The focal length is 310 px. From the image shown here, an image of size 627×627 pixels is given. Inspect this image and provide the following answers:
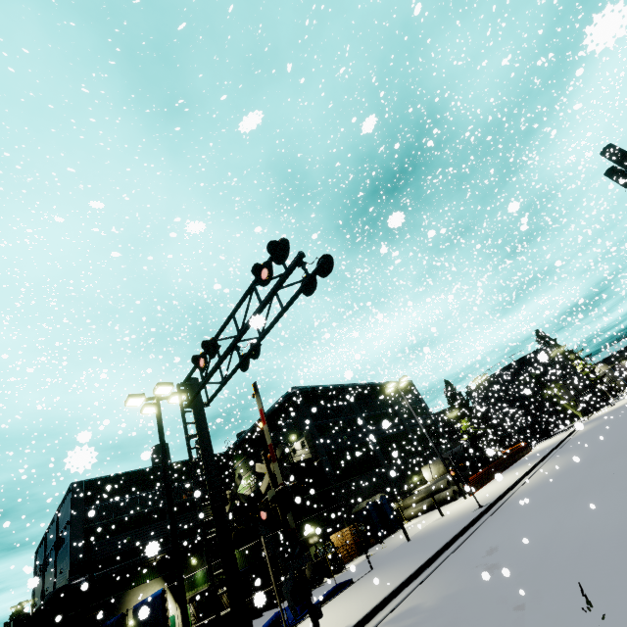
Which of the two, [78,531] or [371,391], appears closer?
[78,531]

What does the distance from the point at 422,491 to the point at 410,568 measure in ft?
68.7

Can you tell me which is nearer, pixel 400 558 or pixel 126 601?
pixel 400 558

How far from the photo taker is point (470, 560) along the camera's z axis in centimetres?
1009

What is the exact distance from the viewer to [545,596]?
5.94 metres

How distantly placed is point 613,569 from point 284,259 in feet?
29.0

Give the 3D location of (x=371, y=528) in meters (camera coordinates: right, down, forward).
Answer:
(4.73, 17.44, 25.42)

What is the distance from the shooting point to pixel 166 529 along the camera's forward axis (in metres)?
32.0

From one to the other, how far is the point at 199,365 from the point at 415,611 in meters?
9.22

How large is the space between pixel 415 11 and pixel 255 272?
19.6 ft

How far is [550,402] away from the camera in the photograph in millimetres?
51906

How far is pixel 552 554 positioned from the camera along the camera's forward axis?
7.59m

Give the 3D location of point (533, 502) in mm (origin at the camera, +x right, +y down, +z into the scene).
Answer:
(9531, 8173, 13586)

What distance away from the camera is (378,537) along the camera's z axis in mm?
24938

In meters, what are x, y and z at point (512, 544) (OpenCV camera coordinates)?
(6.14, 7.11, 9.66)

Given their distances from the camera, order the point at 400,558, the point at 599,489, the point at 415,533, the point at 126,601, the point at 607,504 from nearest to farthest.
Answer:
the point at 607,504
the point at 599,489
the point at 400,558
the point at 415,533
the point at 126,601

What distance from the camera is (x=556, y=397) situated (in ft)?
170

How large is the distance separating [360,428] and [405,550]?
19.7m

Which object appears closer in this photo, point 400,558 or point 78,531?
point 400,558

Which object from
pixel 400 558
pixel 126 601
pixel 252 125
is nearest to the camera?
pixel 252 125

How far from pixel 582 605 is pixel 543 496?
10.8 meters

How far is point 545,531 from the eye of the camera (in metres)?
9.36

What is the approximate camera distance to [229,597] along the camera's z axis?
8.75 m
